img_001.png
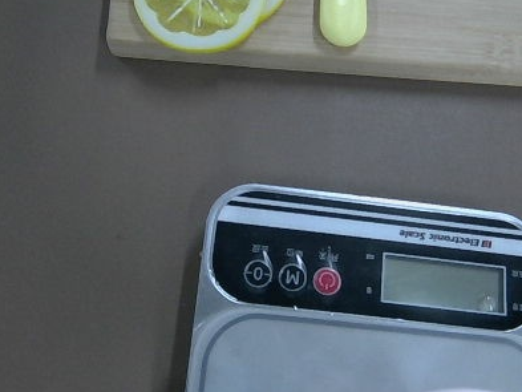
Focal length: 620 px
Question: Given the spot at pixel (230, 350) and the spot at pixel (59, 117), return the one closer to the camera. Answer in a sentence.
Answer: I'd say the spot at pixel (230, 350).

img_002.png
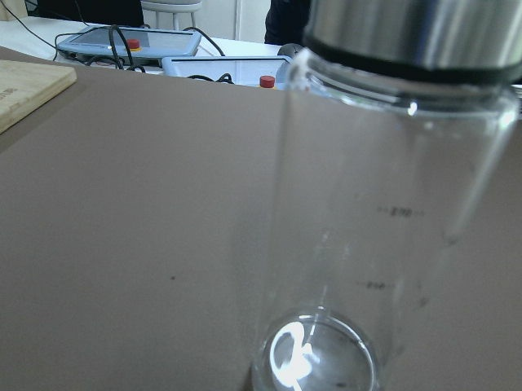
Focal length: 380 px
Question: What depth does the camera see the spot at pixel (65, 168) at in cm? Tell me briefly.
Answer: Looks like 30.2 cm.

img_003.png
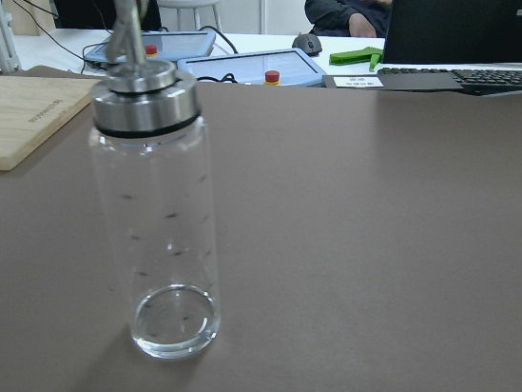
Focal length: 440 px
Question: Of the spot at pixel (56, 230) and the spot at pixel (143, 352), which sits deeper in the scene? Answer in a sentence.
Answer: The more distant is the spot at pixel (56, 230).

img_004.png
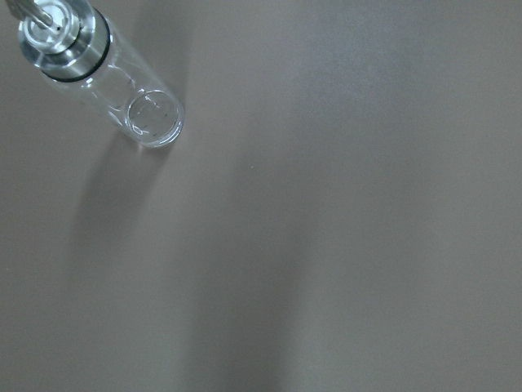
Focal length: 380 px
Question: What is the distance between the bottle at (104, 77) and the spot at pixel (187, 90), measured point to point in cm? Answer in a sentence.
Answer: The distance is about 14.7 cm.

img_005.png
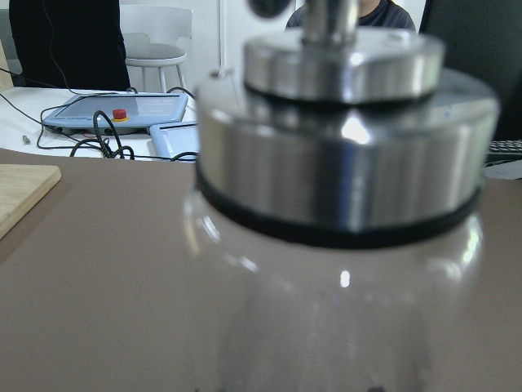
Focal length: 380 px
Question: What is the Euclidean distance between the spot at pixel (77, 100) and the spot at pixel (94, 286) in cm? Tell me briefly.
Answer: approx 80.7 cm

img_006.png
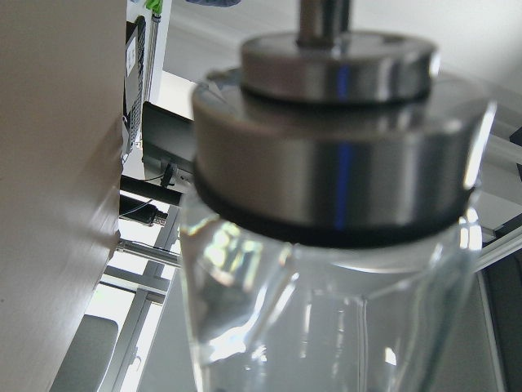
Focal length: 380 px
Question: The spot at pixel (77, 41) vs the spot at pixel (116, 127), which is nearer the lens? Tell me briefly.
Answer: The spot at pixel (77, 41), I think.

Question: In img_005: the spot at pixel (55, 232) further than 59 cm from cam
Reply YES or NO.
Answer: NO.

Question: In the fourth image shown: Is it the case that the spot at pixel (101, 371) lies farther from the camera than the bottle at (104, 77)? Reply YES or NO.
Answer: YES.

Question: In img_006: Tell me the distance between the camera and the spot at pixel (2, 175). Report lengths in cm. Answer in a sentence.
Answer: It's roughly 39.5 cm from the lens.

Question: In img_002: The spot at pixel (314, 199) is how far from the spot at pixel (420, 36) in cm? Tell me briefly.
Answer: About 13.2 cm apart.

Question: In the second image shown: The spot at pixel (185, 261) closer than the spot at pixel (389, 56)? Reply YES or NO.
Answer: NO.

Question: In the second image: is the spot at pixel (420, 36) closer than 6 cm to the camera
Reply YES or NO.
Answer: NO.

